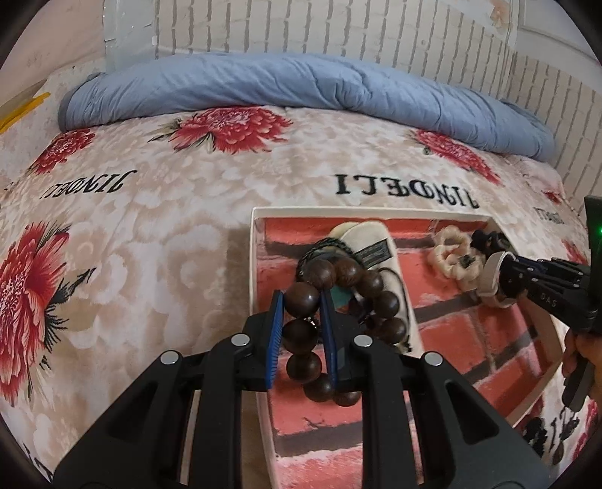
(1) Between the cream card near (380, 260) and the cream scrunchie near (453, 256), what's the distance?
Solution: around 0.105 m
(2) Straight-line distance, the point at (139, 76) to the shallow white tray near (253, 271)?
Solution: around 0.700 m
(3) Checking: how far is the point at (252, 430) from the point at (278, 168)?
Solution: around 0.304 m
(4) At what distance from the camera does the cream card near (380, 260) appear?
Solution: around 0.171 m
